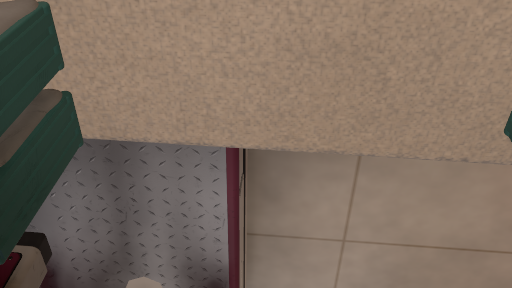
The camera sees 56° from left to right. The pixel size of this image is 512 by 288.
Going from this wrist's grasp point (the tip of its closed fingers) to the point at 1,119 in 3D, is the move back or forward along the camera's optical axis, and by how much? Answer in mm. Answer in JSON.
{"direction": "back", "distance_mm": 28}

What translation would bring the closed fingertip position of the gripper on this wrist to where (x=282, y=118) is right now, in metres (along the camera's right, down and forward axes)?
(0.014, -0.007, 0.273)

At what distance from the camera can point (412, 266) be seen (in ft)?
3.991

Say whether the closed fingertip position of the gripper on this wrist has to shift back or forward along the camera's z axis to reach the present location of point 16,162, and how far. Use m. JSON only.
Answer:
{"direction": "back", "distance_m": 0.019}

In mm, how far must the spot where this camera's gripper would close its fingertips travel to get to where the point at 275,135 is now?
284

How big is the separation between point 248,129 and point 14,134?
30.1 cm

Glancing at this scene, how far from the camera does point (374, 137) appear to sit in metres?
0.409

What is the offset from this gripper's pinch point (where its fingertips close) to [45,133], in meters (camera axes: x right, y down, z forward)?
(-0.062, 0.012, -0.008)

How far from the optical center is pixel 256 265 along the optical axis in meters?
1.262

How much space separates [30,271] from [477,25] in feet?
1.733

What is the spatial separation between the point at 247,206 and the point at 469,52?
32.56 inches

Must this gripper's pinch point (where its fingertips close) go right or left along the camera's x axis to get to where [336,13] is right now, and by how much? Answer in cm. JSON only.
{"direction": "right", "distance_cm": 5.0}

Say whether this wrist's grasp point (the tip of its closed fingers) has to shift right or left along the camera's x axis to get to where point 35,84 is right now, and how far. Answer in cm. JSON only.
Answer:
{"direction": "left", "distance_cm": 6.1}

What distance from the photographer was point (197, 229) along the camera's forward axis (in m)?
0.845

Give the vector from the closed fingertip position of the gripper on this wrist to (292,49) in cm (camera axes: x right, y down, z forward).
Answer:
(1.9, -5.7, 23.5)

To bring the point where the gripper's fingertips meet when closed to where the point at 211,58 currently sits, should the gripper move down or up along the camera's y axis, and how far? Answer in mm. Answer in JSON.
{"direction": "up", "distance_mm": 52}

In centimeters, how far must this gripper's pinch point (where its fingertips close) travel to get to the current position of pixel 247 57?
24.8

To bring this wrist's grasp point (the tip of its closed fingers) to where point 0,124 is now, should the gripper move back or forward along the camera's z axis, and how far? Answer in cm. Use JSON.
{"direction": "back", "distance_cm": 2.8}

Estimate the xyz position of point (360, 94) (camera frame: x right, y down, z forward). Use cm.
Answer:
(8.3, -3.9, 38.5)

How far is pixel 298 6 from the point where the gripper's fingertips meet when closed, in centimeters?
23.1
